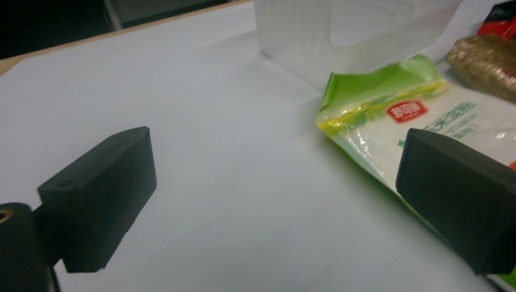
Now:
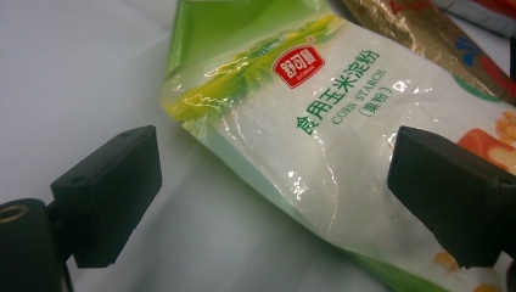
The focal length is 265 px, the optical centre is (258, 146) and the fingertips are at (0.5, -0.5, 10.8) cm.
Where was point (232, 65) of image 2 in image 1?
[358, 108]
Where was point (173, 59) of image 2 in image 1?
[325, 102]
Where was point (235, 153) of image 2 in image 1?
[355, 152]
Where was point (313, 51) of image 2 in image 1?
[419, 103]
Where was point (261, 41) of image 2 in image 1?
[379, 97]
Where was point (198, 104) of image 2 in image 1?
[336, 125]
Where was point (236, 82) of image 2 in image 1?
[360, 116]
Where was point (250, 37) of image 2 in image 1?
[373, 94]
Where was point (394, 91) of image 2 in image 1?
[481, 127]
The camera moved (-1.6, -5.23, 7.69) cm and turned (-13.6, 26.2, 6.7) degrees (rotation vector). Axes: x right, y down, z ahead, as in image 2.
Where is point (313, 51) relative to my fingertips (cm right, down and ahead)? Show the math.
Same point in image 1: (419, 103)
Lens distortion: small
Without the rotation = (419, 103) rotated by (13.6, -26.2, -6.7) degrees = (278, 34)
Shift in x = 278 - 313 = -35 px
Pixels from centre = 278 - 258 = 20 px
Depth = (focal length * move right - pixels from centre * move ahead) / shift = (265 * (-1.6) - 20 * 7.69) / (-35) = (-424 - 153.8) / (-35) = -577.8 / (-35) = 16.5 cm
Right of the camera = (x - centre x) * depth / focal length = (313 - 258) * 16.5 / 265 = 3.4 cm
Down from the camera = (y - centre y) * depth / focal length = (51 - 146) * 16.5 / 265 = -5.9 cm
From the fingertips = (right, down, depth) - fingertips = (3.4, -5.9, 16.5) - (0.5, -0.5, 10.8) = (2.9, -5.4, 5.7) cm
Between the fingers? no
